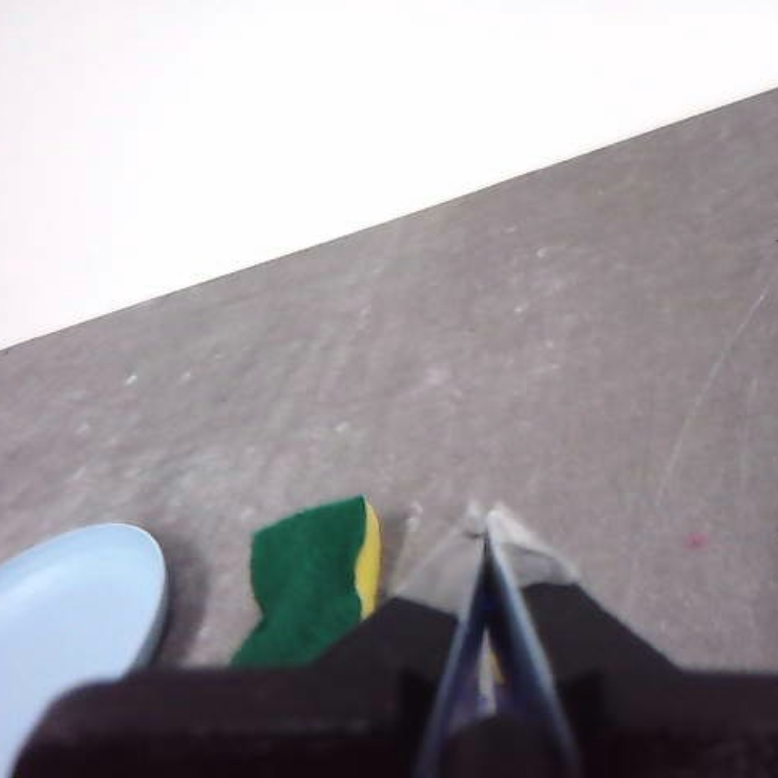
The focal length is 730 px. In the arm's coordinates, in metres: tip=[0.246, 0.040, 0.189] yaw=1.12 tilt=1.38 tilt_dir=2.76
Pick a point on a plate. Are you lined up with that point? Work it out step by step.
Plate: pixel (70, 615)
Going straight down, the gripper lands: below the image
Gap right in the image ≈ -0.328 m
Gap up in the image ≈ 0.205 m
Image right, in the arm's axes = (cos(yaw), sin(yaw)) = (cos(1.12), sin(1.12)) = (0.436, 0.900)
Image up, in the arm's axes = (-sin(yaw), cos(yaw)) = (-0.900, 0.436)
Move = gap right × image right + gap up × image up = -0.328 × (0.436, 0.900) + 0.205 × (-0.900, 0.436) = (-0.328, -0.206) m
Goal = tip + move = (0.246, 0.040) + (-0.328, -0.206) = (-0.082, -0.166) m
Distance to move = √((-0.328)² + (-0.206)²) = 0.387 m
Lined up (within 0.02 m)? 0.387 ≥ 0.02, so no
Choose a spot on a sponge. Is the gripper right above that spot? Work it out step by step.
Sponge: pixel (318, 558)
Going straight down, the gripper lands: below the image
Gap right in the image ≈ -0.136 m
Gap up in the image ≈ 0.163 m
Image right, in the arm's axes = (cos(yaw), sin(yaw)) = (cos(1.12), sin(1.12)) = (0.436, 0.900)
Image up, in the arm's axes = (-sin(yaw), cos(yaw)) = (-0.900, 0.436)
Move = gap right × image right + gap up × image up = -0.136 × (0.436, 0.900) + 0.163 × (-0.900, 0.436) = (-0.206, -0.051) m
Goal = tip + move = (0.246, 0.040) + (-0.206, -0.051) = (0.040, -0.011) m
Distance to move = √((-0.206)² + (-0.051)²) = 0.212 m
Lined up (within 0.02 m)? 0.212 ≥ 0.02, so no
